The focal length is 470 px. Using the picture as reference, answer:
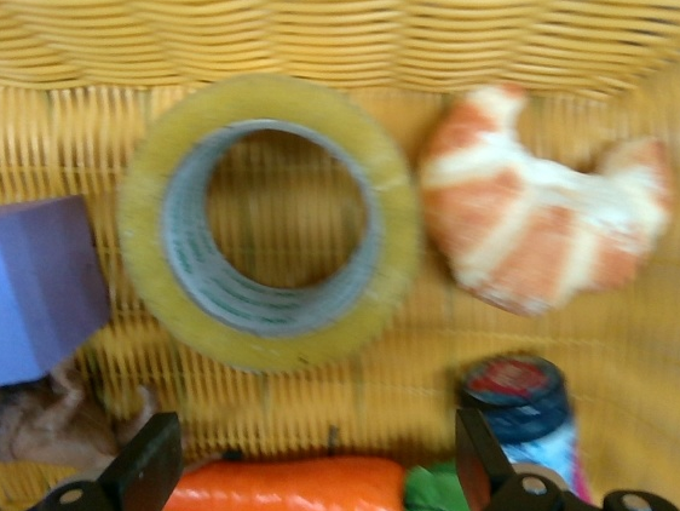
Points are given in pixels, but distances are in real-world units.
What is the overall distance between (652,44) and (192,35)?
16.8 cm

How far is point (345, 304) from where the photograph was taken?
185 mm

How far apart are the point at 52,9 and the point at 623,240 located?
0.724 feet

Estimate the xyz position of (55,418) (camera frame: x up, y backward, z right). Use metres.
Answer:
(-0.075, -0.219, -0.132)

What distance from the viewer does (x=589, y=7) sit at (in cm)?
14.8

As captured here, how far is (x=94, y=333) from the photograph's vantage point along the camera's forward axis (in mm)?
230

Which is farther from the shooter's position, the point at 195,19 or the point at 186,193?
the point at 186,193

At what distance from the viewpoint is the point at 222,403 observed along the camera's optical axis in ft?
0.78

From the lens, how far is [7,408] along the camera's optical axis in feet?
0.71

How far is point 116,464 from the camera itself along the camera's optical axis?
0.12 meters

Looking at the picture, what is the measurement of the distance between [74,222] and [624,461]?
27.4 cm

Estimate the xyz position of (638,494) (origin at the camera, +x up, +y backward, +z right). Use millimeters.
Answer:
(-50, -96, 62)

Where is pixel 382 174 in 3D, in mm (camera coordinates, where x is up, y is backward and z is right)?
(29, -169, 16)

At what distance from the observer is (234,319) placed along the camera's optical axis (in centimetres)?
19.0

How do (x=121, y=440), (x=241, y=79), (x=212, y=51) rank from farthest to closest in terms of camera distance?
(x=121, y=440), (x=212, y=51), (x=241, y=79)

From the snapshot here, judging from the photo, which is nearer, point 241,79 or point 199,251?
point 241,79

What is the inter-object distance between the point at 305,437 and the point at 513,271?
0.14 metres

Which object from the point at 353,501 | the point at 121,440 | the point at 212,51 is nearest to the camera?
the point at 212,51

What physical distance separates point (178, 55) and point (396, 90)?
0.302 ft

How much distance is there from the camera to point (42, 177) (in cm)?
21.0

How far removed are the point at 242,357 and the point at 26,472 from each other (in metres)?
0.15

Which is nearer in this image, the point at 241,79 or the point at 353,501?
the point at 241,79

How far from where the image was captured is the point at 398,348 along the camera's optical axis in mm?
229
